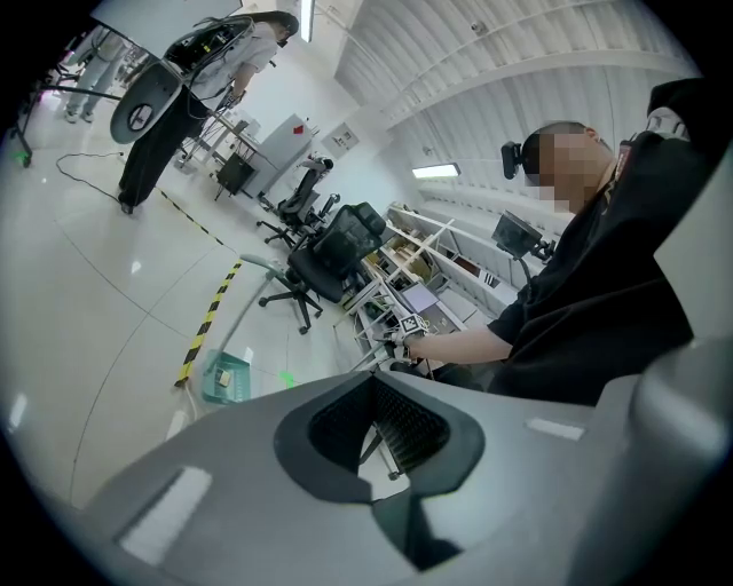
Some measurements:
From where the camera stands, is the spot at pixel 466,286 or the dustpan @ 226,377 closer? The dustpan @ 226,377 is in front.
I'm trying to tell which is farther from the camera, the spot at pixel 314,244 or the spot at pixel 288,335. The spot at pixel 314,244 is farther.
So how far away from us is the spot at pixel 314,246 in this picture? Roughly 158 cm from the viewpoint.
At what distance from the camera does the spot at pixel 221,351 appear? About 49 cm.
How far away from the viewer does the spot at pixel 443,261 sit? 207 cm, roughly.
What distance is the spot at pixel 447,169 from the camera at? 216 cm.
